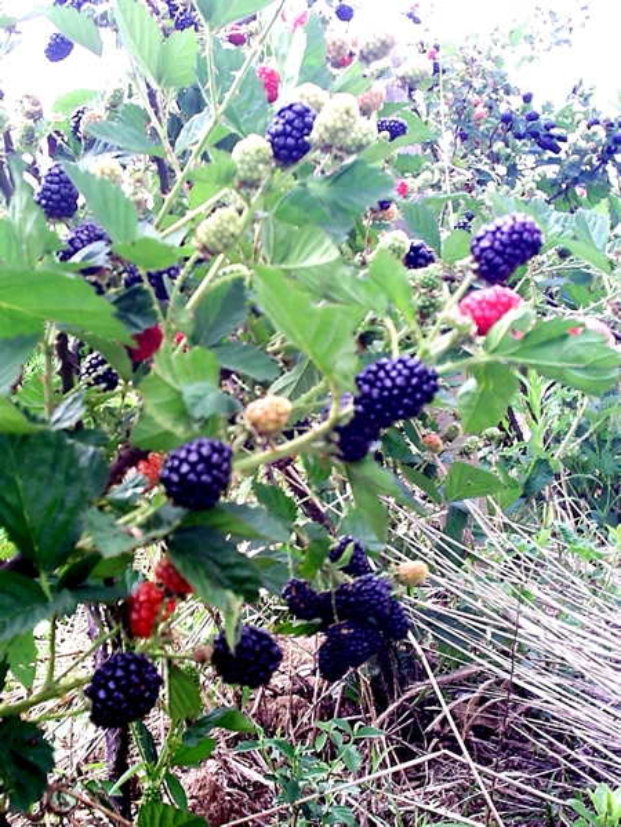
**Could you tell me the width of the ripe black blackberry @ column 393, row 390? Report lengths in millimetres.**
Around 19mm.

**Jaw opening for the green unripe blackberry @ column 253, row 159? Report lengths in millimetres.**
Around 16mm.

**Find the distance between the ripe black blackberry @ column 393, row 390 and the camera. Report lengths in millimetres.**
Around 334mm.

